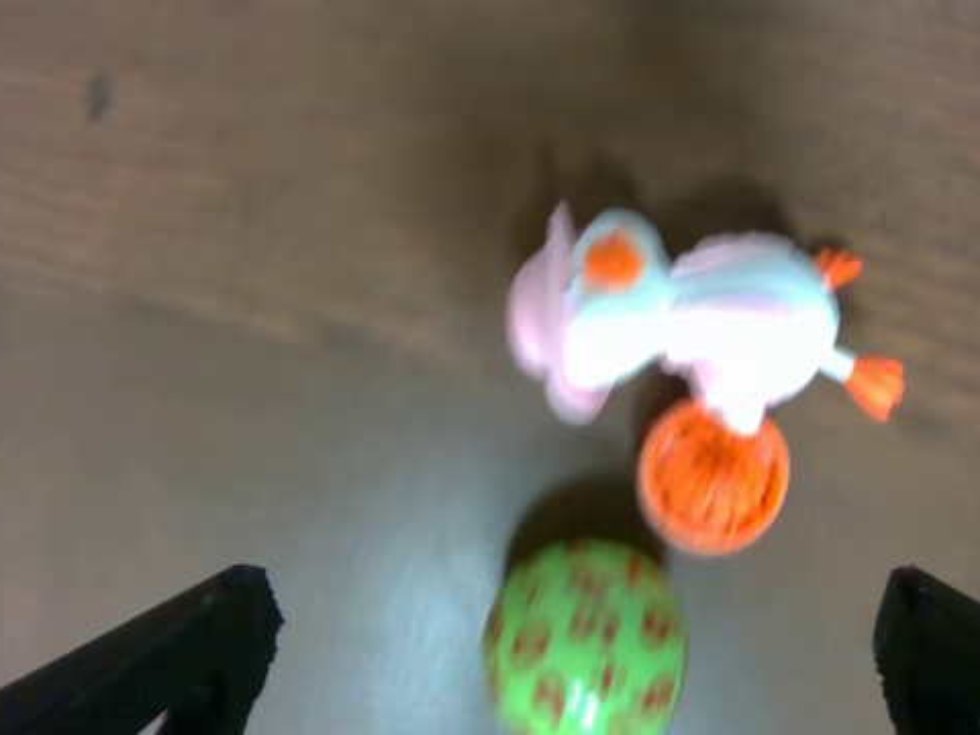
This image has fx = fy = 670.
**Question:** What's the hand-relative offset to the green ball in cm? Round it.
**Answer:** right by 1, down by 8 and forward by 6

